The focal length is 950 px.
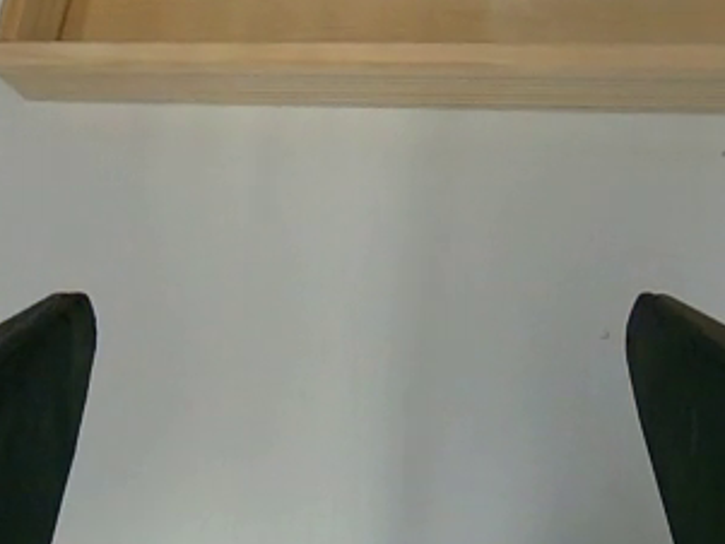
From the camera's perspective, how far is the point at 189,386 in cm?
53.4

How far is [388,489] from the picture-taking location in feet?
1.633

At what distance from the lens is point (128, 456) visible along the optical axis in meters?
0.529

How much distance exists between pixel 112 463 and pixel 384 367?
160mm

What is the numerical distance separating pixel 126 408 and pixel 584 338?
0.255 metres

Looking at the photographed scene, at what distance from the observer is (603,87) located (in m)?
0.505

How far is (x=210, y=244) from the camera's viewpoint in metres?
0.556

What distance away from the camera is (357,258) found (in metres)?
0.536

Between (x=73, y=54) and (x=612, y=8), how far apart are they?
1.051 ft

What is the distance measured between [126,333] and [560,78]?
0.284 m

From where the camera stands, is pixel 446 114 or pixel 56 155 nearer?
pixel 446 114

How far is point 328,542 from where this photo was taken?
0.496m

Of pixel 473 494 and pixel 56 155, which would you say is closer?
pixel 473 494

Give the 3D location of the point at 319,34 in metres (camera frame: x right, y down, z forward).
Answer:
(-0.027, -0.147, 0.576)

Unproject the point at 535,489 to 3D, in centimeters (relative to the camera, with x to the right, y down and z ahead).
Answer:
(8.7, 10.9, 48.4)

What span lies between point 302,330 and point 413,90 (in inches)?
5.90

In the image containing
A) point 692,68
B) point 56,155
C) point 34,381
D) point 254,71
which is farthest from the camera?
point 56,155

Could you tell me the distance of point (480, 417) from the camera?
0.499 m

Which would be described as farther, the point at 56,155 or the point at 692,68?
the point at 56,155

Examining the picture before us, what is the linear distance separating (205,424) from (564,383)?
0.639 feet

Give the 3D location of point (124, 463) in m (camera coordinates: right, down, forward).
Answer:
(-0.131, 0.105, 0.529)

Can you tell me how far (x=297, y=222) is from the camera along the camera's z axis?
1.803 feet

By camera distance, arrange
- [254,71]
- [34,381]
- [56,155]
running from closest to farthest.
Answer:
1. [34,381]
2. [254,71]
3. [56,155]
